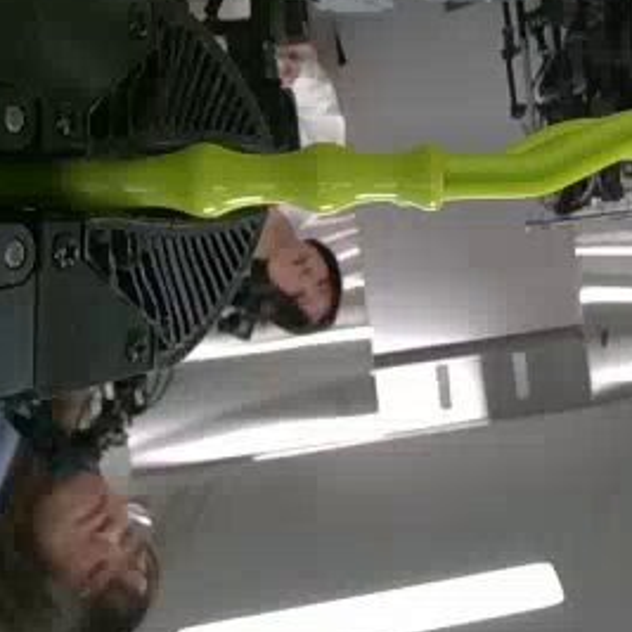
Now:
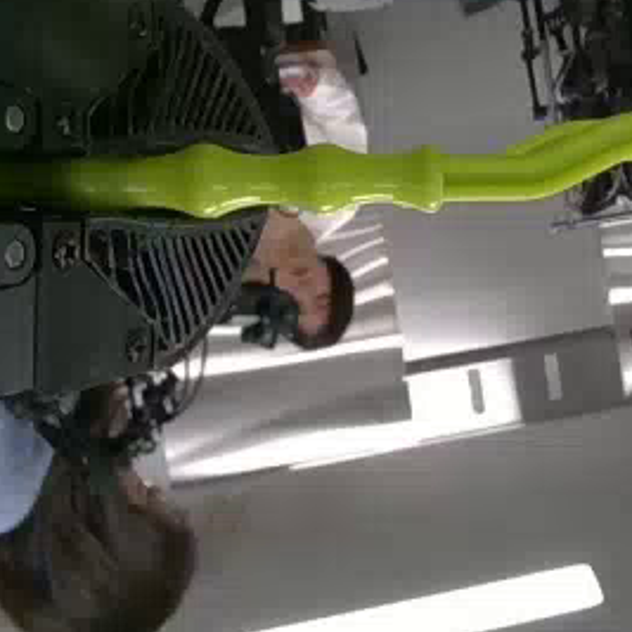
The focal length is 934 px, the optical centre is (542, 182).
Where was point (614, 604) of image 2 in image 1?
[575, 603]
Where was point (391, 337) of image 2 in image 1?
[360, 329]
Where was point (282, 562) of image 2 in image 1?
[244, 553]
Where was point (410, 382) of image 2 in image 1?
[378, 375]
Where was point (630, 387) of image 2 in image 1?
[597, 386]
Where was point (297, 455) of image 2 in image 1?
[261, 446]
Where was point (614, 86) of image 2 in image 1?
[593, 88]
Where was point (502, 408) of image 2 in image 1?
[469, 404]
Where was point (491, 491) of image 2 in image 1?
[455, 487]
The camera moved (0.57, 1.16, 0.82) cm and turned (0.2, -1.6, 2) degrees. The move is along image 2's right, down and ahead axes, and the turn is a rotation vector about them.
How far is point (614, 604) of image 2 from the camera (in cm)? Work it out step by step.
Same point in image 1: (575, 603)
Lens distortion: small
Corrected for the turn = (575, 603) rotated by (-0.2, 1.6, -2) degrees = (616, 606)
Parallax in x = 616 - 614 = 2 px, too small to triangulate
Depth by eye ≈ 296.1 cm
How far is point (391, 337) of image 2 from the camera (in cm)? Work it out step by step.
Same point in image 1: (360, 329)
Lens distortion: small
Corrected for the turn = (360, 329) rotated by (-0.2, 1.6, -2) degrees = (392, 337)
Parallax in x = 392 - 391 = 1 px, too small to triangulate
Depth by eye ≈ 394.9 cm
